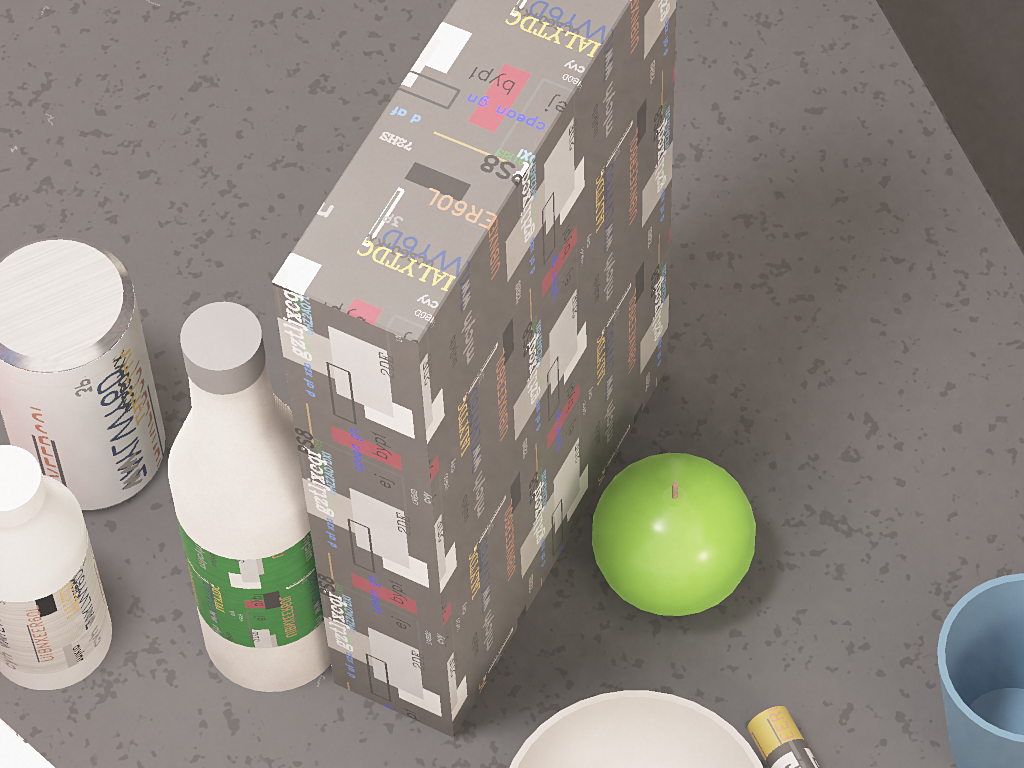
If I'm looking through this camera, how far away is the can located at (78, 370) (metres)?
1.38

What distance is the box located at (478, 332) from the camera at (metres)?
1.22

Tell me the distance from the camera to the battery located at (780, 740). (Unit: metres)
1.39

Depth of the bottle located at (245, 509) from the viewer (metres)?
1.31

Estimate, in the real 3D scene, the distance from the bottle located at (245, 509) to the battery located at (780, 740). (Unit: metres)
0.25

